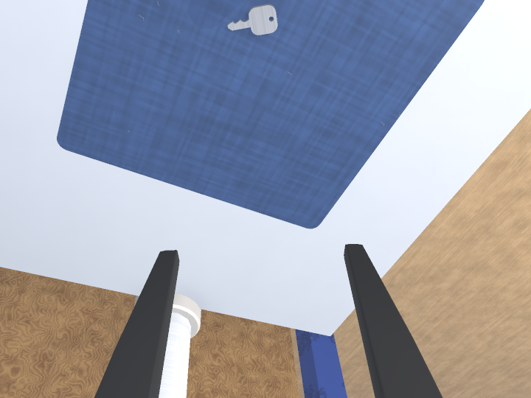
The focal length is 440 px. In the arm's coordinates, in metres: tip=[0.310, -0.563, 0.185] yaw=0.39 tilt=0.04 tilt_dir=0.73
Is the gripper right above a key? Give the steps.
Key: at (258, 21)
Where the gripper would land: (241, 14)
Gap right in the image ≈ 0.013 m
Gap up in the image ≈ -0.005 m
Image right, in the arm's axes = (cos(yaw), sin(yaw)) = (cos(0.39), sin(0.39)) = (0.925, 0.380)
Image up, in the arm's axes = (-sin(yaw), cos(yaw)) = (-0.380, 0.925)
Move = gap right · image right + gap up · image up = 0.013 · (0.925, 0.380) + (-0.005) · (-0.380, 0.925) = (0.014, 0.000) m
Target = tip + move = (0.310, -0.563) + (0.014, 0.000) = (0.324, -0.563) m
Distance to move = √(0.014² + 0.000²) = 0.014 m
Lined up (within 0.02 m)? 0.014 < 0.02, so yes
